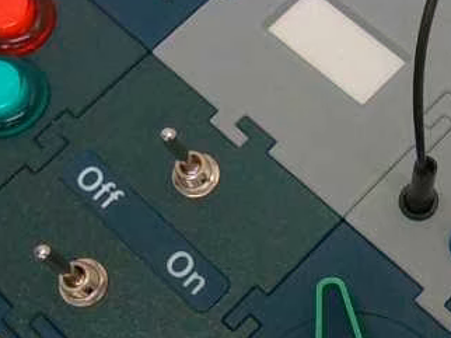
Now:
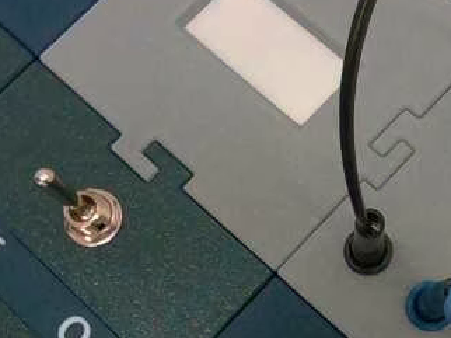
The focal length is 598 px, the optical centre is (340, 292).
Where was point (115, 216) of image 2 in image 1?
[214, 173]
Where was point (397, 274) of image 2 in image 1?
[442, 219]
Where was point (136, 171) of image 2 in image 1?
[230, 139]
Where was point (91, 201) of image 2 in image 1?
[195, 161]
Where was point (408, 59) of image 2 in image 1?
[448, 53]
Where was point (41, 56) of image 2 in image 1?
[153, 51]
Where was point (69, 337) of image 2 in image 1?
[176, 268]
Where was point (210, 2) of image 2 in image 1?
[288, 9]
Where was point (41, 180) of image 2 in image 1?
[166, 136]
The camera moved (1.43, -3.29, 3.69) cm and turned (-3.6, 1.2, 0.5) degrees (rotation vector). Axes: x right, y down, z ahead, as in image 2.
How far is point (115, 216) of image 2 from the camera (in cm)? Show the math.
Same point in image 1: (214, 173)
Lens distortion: small
Without the rotation = (214, 173) rotated by (3.6, -1.2, -0.5) degrees = (198, 134)
Disparity in x = 198 - 115 = 83 px
Pixels from centre = 198 - 340 = -142 px
Depth = (focal length * move right - pixels from centre * move ahead) / disparity = (598 * 1.43 - (-142) * 3.69) / 83 = (855.14 - (-523.98)) / 83 = 1379.12 / 83 = 16.6 cm
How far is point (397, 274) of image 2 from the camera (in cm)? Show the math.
Same point in image 1: (442, 219)
Lens distortion: small
Without the rotation = (442, 219) rotated by (3.6, -1.2, -0.5) degrees = (429, 180)
Disparity in y = 180 - 274 = -94 px
Pixels from centre = 180 - 292 = -112 px
Depth = (focal length * move down - pixels from centre * move ahead) / disparity = (598 * (-3.29) - (-112) * 3.69) / (-94) = (-1967.42 - (-413.28)) / (-94) = -1554.14 / (-94) = 16.5 cm
